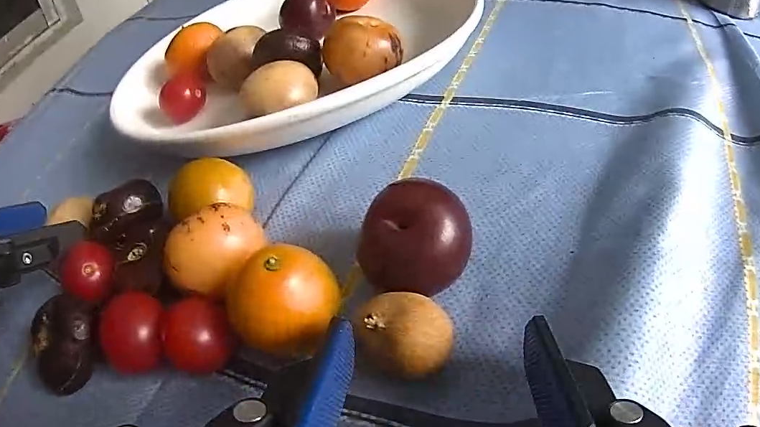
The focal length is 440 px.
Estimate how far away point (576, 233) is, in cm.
16.6
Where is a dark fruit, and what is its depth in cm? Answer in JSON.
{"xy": [415, 240], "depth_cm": 13.3}
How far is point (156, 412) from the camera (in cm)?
12.6
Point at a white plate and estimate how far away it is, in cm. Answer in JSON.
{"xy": [431, 6], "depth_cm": 29.3}
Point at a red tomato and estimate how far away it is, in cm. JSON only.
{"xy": [196, 330], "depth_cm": 12.7}
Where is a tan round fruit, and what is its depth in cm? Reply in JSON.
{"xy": [212, 242], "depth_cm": 13.8}
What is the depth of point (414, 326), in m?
0.121
